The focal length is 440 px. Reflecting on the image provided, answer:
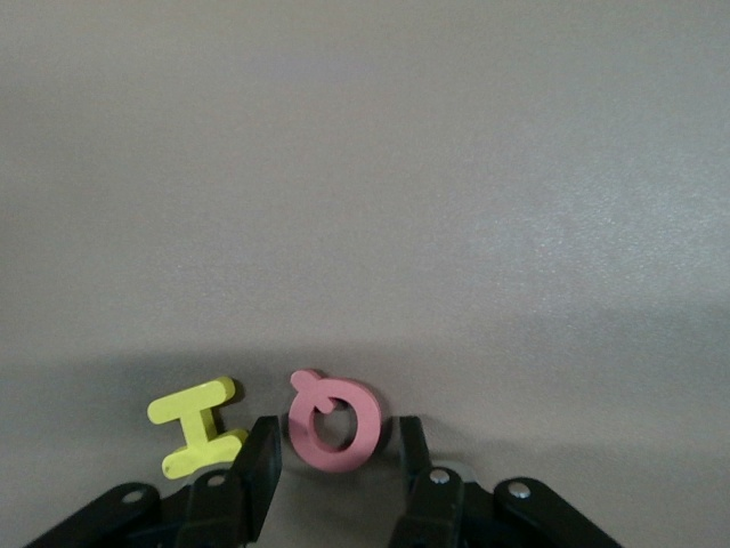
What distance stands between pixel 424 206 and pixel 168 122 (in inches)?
4.34

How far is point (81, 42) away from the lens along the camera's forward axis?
18.7cm

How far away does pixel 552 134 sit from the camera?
0.524ft

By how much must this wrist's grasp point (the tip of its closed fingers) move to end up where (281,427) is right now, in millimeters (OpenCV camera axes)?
(-21, -3, 0)

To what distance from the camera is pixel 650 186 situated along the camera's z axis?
154 millimetres

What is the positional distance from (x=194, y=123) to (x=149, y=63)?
0.034m

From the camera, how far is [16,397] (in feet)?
0.586

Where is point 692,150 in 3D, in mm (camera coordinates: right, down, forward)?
(114, -44, 153)

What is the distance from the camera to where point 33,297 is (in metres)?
0.181

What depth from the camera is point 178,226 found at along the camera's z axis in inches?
6.90

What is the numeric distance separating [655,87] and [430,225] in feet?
0.308

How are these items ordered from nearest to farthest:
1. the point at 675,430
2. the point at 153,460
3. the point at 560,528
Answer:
1. the point at 560,528
2. the point at 675,430
3. the point at 153,460

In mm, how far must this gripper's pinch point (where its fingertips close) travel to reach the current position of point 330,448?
7

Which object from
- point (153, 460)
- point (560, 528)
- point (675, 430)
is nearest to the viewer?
point (560, 528)

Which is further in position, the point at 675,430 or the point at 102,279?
the point at 102,279

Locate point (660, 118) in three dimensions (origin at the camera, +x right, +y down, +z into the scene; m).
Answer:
(0.104, -0.056, 0.155)

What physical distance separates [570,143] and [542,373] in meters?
0.083

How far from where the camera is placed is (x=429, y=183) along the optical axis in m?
0.164

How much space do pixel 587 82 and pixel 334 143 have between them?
9.6 centimetres

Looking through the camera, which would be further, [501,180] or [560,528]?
[501,180]

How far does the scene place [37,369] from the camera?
178 millimetres

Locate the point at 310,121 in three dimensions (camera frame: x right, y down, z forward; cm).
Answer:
(-2.2, -6.0, 17.2)

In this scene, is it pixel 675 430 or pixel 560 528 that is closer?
pixel 560 528

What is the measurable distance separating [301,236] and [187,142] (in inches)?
2.45

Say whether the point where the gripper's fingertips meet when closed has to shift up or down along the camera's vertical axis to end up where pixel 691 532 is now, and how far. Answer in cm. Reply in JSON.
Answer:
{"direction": "down", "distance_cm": 2.5}

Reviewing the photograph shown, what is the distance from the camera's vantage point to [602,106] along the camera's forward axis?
158 millimetres

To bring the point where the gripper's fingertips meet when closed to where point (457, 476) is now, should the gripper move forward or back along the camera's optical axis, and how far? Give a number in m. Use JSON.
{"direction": "back", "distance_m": 0.050}
